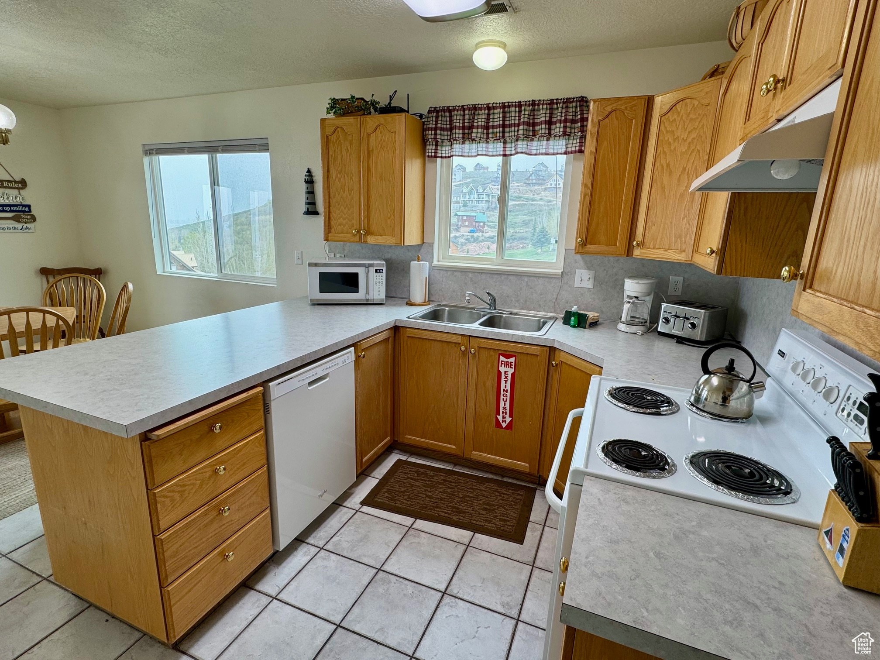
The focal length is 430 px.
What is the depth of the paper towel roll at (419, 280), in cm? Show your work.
Edge pixels: (418, 255), (417, 305)
Physical size ≈ 33.0 cm
Size in the image = sqrt((418 - 417)^2 + (305 - 255)^2) = 50 px
Depth = focal length * physical size / size in the image = 430 * 33.0 / 50 = 283.8 cm
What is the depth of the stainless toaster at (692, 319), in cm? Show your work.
Edge pixels: (659, 316), (725, 327)
Physical size ≈ 33.6 cm
Size in the image = sqrt((725 - 659)^2 + (327 - 316)^2) = 67 px
Depth = focal length * physical size / size in the image = 430 * 33.6 / 67 = 215.6 cm
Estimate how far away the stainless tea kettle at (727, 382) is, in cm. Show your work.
Edge pixels: (740, 344), (715, 418)
Physical size ≈ 23.7 cm
Size in the image = sqrt((740 - 715)^2 + (418 - 344)^2) = 78 px
Depth = focal length * physical size / size in the image = 430 * 23.7 / 78 = 130.7 cm
